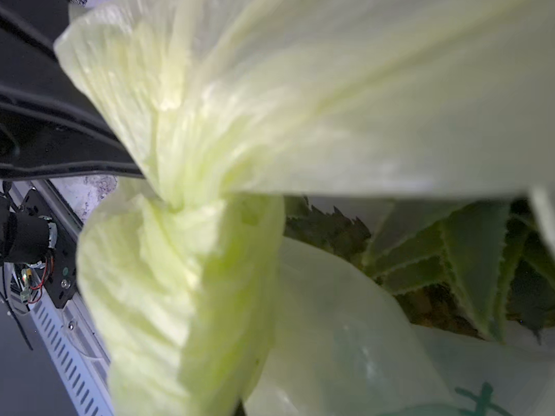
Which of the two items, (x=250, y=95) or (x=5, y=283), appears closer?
(x=250, y=95)

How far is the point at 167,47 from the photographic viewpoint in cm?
5.5

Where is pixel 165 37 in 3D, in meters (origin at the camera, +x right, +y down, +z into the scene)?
(-0.020, -0.028, 0.055)

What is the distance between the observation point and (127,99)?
0.06m

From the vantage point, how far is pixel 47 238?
0.44 meters

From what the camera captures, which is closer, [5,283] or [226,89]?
[226,89]

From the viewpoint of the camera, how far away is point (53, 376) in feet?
1.34

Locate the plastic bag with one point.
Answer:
[366,350]

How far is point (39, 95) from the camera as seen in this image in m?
0.07

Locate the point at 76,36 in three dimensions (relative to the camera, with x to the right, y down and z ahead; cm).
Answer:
(-4.2, -3.4, 6.3)

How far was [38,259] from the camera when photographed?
43.6 cm

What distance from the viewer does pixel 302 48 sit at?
0.05 meters

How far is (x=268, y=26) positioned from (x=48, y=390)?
516 mm

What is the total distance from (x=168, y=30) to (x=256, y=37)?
0.055ft

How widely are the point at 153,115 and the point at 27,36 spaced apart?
0.169ft

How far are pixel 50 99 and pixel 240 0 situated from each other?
5.4 centimetres

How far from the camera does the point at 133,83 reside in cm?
5.8
